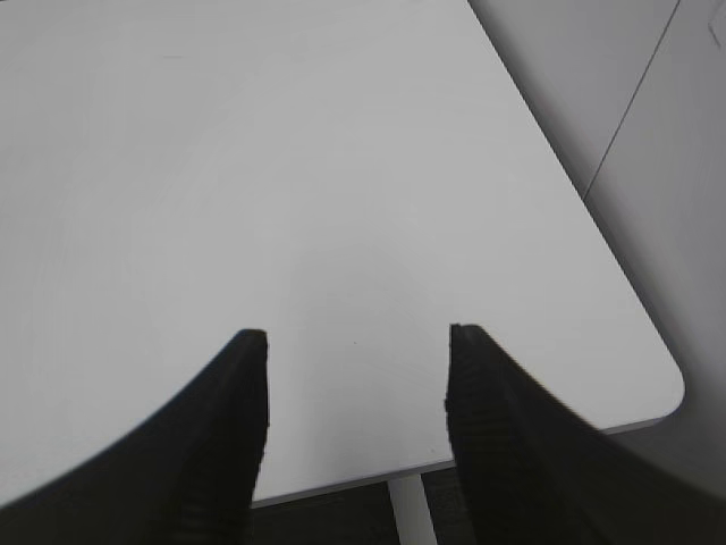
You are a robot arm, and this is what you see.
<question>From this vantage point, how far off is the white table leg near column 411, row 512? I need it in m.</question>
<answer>1.021 meters from the camera.</answer>
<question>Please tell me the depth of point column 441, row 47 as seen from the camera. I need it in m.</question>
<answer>It's about 0.566 meters away.</answer>
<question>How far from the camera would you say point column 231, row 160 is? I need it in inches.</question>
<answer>Maybe 18.3 inches.</answer>
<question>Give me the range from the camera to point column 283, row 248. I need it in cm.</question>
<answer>Point column 283, row 248 sits about 41.8 centimeters away.</answer>
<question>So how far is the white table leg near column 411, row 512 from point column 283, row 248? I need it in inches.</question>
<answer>About 30.8 inches.</answer>
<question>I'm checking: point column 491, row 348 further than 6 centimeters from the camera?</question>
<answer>Yes</answer>
